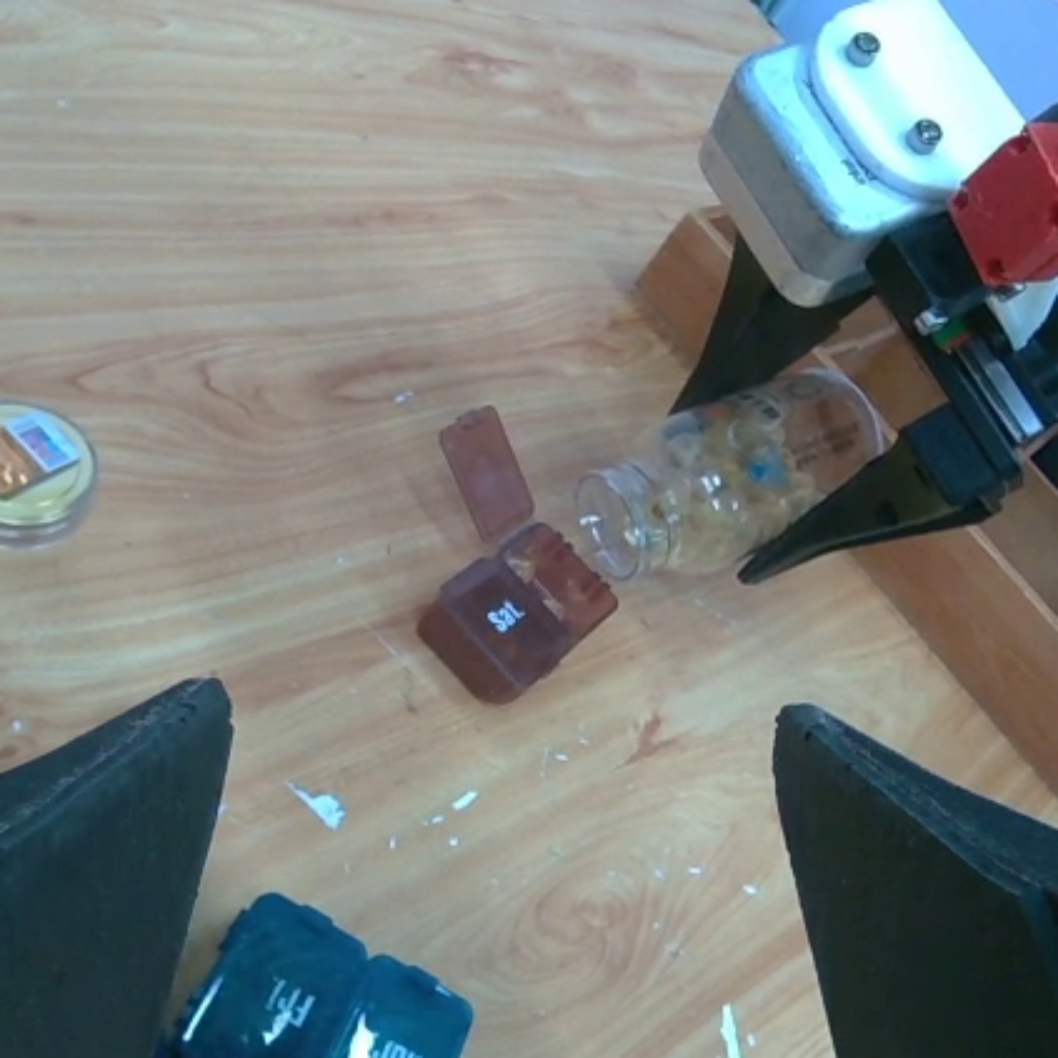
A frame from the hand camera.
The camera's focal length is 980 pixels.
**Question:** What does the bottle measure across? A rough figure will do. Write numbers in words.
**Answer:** Forty-six millimetres

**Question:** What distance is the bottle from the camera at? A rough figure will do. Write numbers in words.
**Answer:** Two hundred ninety millimetres

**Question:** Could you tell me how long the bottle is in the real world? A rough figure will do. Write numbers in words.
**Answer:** One hundred one millimetres

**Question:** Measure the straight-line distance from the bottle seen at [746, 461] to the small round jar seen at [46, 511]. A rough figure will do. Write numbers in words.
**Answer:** One hundred ninety-five millimetres

